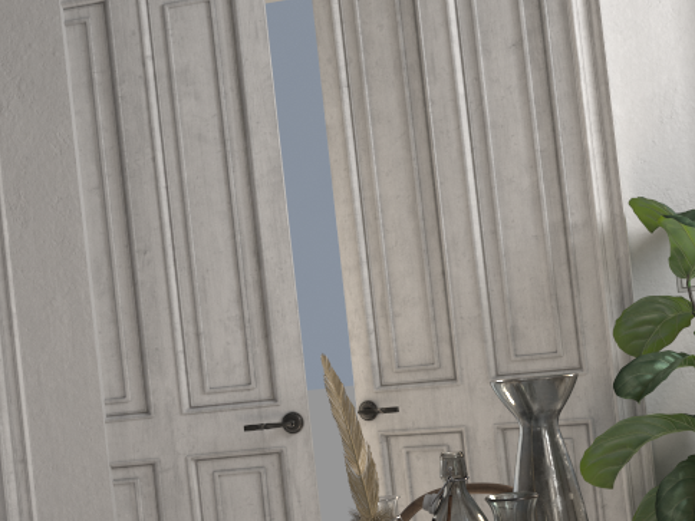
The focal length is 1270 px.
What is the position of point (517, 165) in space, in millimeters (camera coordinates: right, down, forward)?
(612, -341, 4725)

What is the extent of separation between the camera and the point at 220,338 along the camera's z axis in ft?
15.6

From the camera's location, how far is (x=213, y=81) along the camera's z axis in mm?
4806

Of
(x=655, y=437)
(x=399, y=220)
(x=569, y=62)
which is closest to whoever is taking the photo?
(x=655, y=437)

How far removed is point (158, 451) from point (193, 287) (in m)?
0.63

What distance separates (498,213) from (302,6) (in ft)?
133

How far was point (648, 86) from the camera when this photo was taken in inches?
179

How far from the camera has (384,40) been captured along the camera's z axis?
197 inches

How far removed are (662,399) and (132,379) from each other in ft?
6.30

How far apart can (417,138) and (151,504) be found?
5.65 feet

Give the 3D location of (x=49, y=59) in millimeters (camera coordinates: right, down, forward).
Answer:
(-1143, -772, 4859)

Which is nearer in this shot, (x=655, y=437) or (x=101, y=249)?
(x=655, y=437)

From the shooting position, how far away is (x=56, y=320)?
189 inches

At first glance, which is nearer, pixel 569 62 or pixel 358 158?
pixel 569 62

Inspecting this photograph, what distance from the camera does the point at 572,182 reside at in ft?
15.1

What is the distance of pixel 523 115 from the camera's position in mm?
4715

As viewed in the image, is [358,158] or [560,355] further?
[358,158]

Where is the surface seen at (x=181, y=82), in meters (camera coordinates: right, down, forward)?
(-0.63, -0.67, 4.82)

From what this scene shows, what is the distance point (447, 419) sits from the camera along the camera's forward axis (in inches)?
190

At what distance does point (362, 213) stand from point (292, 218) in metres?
41.3

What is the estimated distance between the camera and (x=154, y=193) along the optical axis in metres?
4.79

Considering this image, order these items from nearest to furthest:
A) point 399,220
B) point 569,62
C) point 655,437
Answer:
point 655,437 < point 569,62 < point 399,220

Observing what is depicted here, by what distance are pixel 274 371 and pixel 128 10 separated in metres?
1.48
